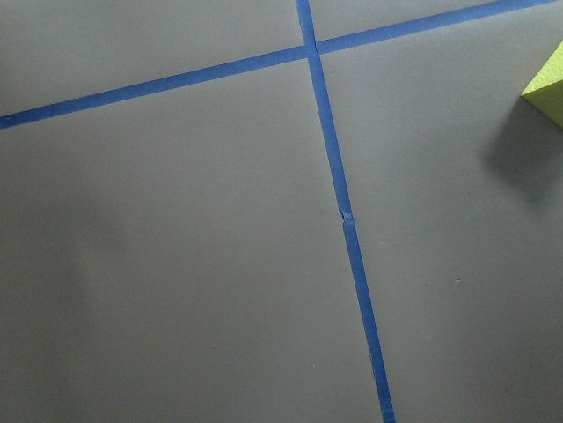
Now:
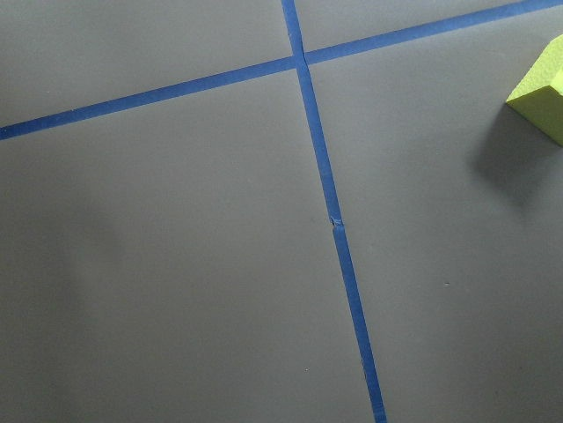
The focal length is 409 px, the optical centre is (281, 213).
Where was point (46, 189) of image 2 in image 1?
[50, 180]
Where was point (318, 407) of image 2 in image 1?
[326, 403]
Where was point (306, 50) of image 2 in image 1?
[318, 39]
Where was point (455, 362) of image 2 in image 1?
[465, 359]
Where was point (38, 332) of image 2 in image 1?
[41, 325]
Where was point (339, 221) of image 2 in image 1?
[350, 215]
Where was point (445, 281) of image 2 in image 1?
[456, 277]
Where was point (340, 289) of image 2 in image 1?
[350, 284]
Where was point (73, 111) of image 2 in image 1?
[78, 99]
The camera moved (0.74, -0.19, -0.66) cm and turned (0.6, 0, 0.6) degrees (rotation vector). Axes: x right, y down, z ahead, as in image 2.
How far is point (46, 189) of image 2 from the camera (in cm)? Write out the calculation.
Match in image 1: (50, 180)
Lens distortion: small
Without the rotation = (50, 180) rotated by (-0.6, 0, -0.6) degrees = (50, 187)
Parallax in x = 50 - 46 = 4 px, too small to triangulate
Depth by eye ≈ 33.6 cm
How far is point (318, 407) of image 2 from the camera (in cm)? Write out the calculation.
Match in image 1: (326, 403)
Lens distortion: small
Without the rotation = (326, 403) rotated by (-0.6, 0, -0.6) degrees = (328, 408)
Parallax in x = 328 - 318 = 10 px
Pixels from centre = 328 - 281 = 47 px
Depth = (focal length × move right - pixels from centre × move ahead) / parallax = (409 × 0.74 - 47 × (-0.66)) / 10 = (302.66 - (-31.02)) / 10 = 333.68 / 10 = 33.4 cm
